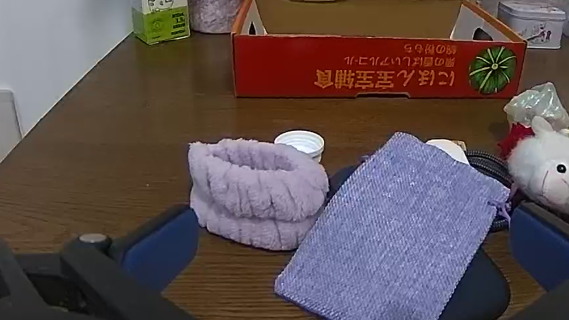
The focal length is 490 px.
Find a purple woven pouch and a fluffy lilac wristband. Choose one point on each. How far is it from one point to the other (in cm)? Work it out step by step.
Purple woven pouch: pixel (396, 240), depth: about 26.6 cm
Fluffy lilac wristband: pixel (254, 190), depth: about 27.9 cm
Offset in the image plane: about 8.6 cm
Depth offset = 27.9 - 26.6 = 1.3 cm
Total distance = sqrt(offset in the image plane^2 + depth offset^2) = sqrt(8.6^2 + 1.3^2) = 8.7 cm
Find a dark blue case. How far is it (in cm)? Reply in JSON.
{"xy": [472, 295], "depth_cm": 24.3}
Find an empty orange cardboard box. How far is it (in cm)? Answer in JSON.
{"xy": [378, 69], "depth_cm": 52.2}
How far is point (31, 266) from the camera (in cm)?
7.9
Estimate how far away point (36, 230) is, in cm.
28.7
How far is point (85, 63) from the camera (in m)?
0.851
